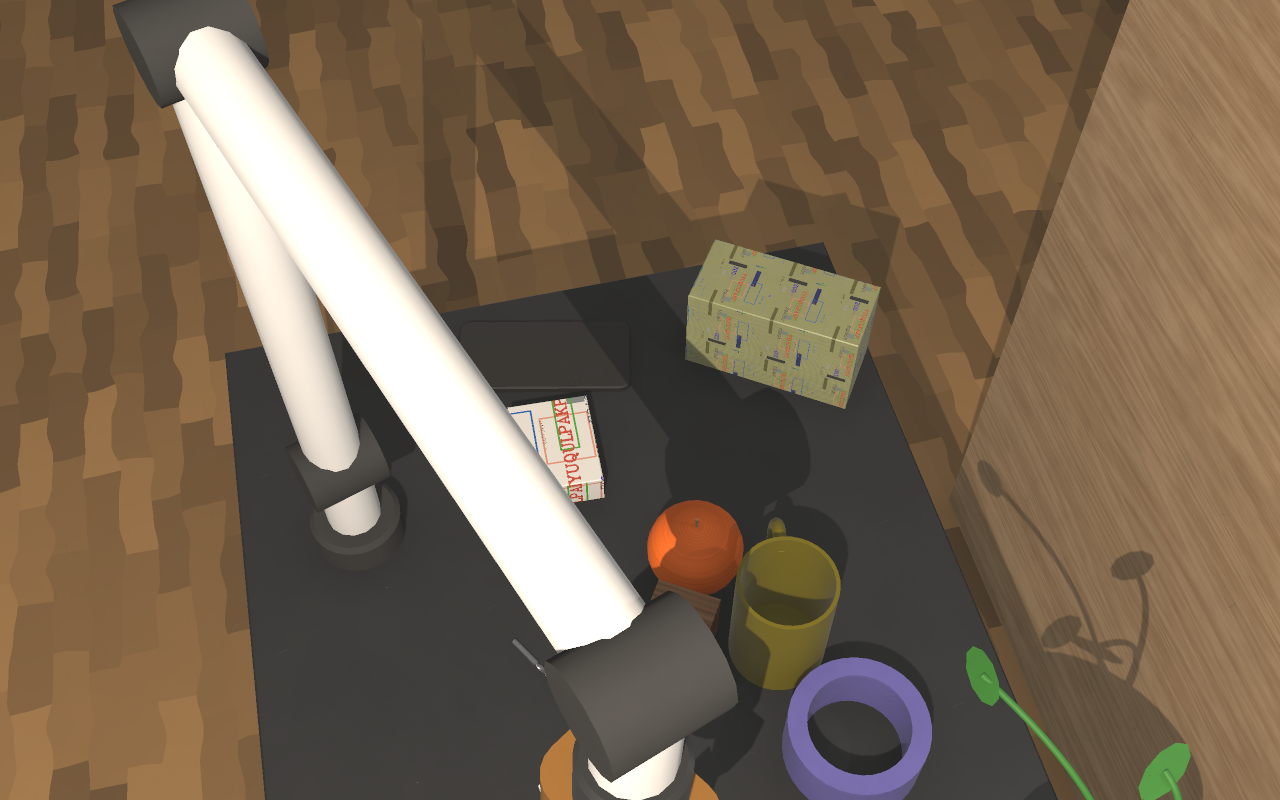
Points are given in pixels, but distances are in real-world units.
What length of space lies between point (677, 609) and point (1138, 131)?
0.831 metres

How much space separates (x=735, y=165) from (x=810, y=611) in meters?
1.256

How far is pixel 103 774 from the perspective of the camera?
1.649 metres

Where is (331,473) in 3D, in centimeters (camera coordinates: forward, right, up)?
(102.7, -22.9, -5.5)

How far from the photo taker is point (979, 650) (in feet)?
2.596

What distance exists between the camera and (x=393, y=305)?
0.632 meters

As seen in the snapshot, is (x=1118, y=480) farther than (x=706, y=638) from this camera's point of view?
Yes

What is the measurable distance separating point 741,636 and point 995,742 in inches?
8.28

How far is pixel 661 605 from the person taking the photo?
1.872 ft

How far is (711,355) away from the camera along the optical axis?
1229 millimetres

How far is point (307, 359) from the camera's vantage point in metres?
0.924

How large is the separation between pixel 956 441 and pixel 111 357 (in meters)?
1.212

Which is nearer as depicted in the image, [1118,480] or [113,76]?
[1118,480]

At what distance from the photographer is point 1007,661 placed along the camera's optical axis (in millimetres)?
1735

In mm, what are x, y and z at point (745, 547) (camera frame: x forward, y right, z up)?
(1140, 87, -121)

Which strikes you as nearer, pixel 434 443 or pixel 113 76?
pixel 434 443

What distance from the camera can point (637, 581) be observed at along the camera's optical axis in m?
1.122
